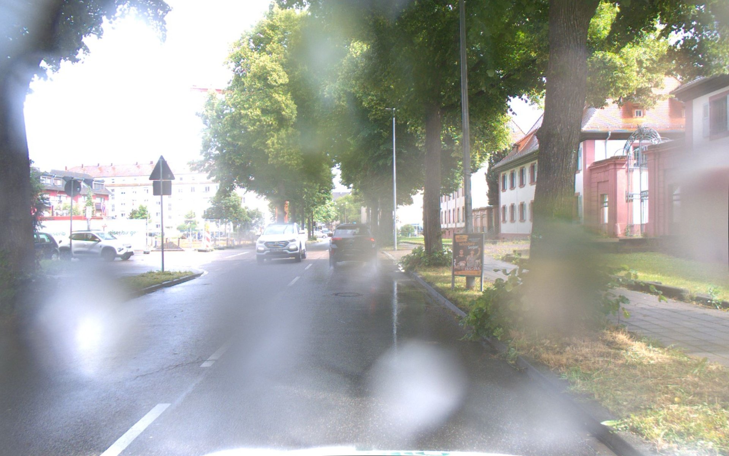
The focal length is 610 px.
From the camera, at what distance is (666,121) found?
39.6 meters

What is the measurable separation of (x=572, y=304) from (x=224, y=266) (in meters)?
20.1

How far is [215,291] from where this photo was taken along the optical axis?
47.6 ft

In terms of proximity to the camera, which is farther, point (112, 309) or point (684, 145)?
point (684, 145)

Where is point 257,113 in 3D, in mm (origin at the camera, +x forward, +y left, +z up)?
(41881, 7674, 7192)

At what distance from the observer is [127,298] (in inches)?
541

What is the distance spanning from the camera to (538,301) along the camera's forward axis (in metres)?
7.71

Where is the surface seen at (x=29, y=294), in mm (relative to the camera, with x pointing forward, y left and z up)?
(9990, 5558, -1092)

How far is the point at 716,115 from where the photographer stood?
84.1ft

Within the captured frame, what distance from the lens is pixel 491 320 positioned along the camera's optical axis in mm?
7873

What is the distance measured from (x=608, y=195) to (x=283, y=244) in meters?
20.9

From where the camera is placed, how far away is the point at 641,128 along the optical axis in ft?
110

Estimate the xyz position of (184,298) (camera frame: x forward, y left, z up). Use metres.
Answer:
(13.23, 4.02, -1.53)

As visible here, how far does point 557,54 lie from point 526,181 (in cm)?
4621

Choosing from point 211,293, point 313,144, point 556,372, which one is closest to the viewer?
point 556,372

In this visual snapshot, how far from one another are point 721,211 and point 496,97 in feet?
39.5

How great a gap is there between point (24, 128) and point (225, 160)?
37070 millimetres

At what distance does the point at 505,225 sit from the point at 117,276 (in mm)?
46040

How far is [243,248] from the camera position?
1781 inches

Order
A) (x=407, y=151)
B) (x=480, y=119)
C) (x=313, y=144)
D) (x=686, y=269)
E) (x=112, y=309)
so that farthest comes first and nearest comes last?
(x=313, y=144) → (x=407, y=151) → (x=480, y=119) → (x=686, y=269) → (x=112, y=309)

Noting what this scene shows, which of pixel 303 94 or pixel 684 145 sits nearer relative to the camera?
pixel 684 145

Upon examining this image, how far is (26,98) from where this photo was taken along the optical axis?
34.7 ft
